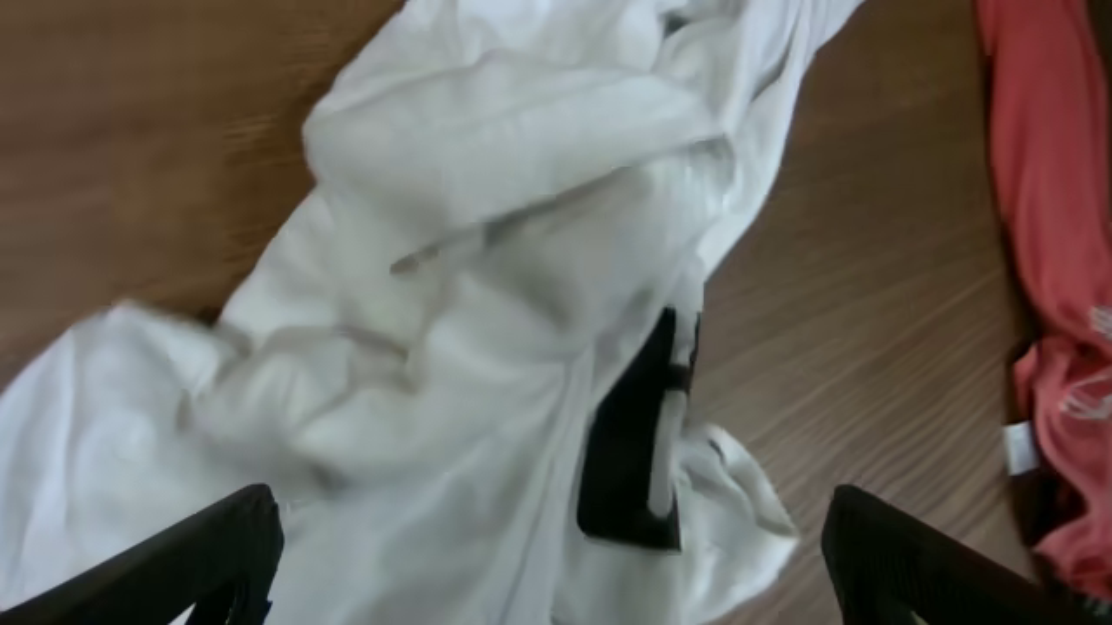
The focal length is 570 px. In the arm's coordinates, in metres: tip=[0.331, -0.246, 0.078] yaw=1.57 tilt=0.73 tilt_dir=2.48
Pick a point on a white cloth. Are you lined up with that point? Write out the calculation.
White cloth: at (546, 136)
Spot straight below the gripper: (451, 466)
Error right in the picture ≈ 0.014 m
Error up in the picture ≈ 0.081 m
Picture right, in the arm's axes = (cos(yaw), sin(yaw)) = (cos(1.57), sin(1.57)) = (0.001, 1.000)
Picture up, in the arm's axes = (-sin(yaw), cos(yaw)) = (-1.000, 0.001)
Move = error right * picture right + error up * picture up = 0.014 * (0.001, 1.000) + 0.081 * (-1.000, 0.001) = (-0.081, 0.014) m
Goal = tip + move = (0.331, -0.246) + (-0.081, 0.014) = (0.250, -0.232) m
Length of the move = sqrt((-0.081)^2 + 0.014^2) = 0.082 m
Lined up (within 0.02 m)? 0.082 >= 0.02, so no
